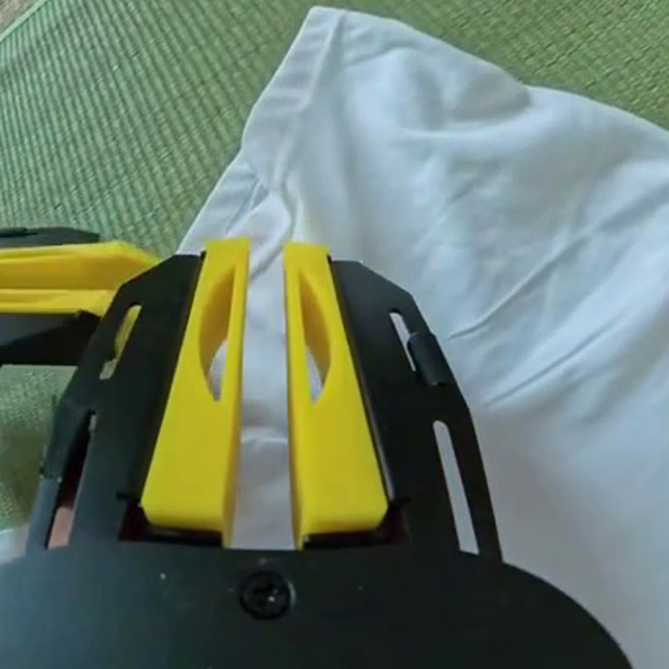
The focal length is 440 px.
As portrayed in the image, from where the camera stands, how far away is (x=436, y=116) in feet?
0.71

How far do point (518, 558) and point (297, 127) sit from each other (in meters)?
0.27

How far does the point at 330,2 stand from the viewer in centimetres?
22.9

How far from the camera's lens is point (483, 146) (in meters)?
0.21

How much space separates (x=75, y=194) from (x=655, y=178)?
35.9 cm

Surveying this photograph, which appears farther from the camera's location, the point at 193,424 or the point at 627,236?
the point at 627,236

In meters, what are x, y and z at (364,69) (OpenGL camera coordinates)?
(0.021, 0.150, -0.222)

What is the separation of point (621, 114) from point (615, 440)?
0.563 ft

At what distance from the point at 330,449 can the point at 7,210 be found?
1.107 ft

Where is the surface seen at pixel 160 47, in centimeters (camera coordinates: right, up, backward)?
(-12.1, 20.2, -25.1)

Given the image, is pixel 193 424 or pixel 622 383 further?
pixel 622 383

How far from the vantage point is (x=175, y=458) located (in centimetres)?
6.7

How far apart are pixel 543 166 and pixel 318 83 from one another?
0.446ft

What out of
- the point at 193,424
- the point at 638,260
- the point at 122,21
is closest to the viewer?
the point at 193,424

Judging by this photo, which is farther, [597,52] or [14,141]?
[14,141]

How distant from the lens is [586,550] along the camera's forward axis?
211 millimetres

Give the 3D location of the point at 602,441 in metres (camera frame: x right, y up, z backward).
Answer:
(0.142, -0.060, -0.211)

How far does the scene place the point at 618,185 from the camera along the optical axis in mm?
202

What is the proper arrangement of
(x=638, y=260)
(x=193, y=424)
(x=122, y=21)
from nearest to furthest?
(x=193, y=424)
(x=638, y=260)
(x=122, y=21)

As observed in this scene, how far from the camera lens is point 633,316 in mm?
202

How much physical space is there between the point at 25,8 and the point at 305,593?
518 mm

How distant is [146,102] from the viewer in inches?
9.88

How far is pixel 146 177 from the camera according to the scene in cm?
24.9
